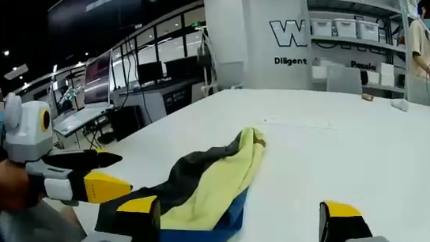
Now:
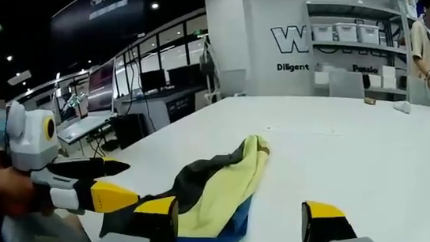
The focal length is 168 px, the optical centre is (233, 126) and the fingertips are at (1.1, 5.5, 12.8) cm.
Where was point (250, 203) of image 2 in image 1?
[246, 196]
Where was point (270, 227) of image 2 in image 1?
[266, 220]
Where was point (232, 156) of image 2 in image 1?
[228, 148]
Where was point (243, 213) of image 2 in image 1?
[239, 206]
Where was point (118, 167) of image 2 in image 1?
[111, 158]
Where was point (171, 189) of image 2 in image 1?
[167, 181]
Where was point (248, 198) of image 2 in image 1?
[244, 191]
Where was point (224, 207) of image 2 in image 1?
[219, 200]
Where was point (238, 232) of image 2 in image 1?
[233, 226]
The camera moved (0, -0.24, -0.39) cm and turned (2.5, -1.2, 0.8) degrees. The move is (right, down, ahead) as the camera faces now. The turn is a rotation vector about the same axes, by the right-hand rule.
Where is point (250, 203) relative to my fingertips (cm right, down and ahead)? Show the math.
In image 1: (246, 196)
Lens distortion: small
Corrected for the turn = (246, 196) rotated by (-2.5, 1.2, -0.8) degrees = (251, 205)
Shift in y = 205 - 203 = 2 px, too small to triangulate
Depth by eye ≈ 26.5 cm
Right of the camera ≈ 2.9 cm
Down from the camera ≈ 13.3 cm
From the fingertips = (right, down, depth) - fingertips = (2.9, 13.3, 26.5) - (1.1, 5.5, 12.8) = (1.8, 7.8, 13.7) cm
Would the fingertips close on that exact spot? no
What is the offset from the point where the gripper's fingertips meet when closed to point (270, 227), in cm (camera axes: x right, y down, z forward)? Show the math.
In image 1: (266, 220)
Lens distortion: too large to triangulate
Depth by eye ≈ 21.3 cm
Right of the camera ≈ 5.5 cm
Down from the camera ≈ 15.1 cm
From the fingertips = (right, down, depth) - fingertips = (5.5, 15.1, 21.3) - (1.1, 5.5, 12.8) = (4.4, 9.6, 8.5) cm
Would the fingertips close on that exact spot? no
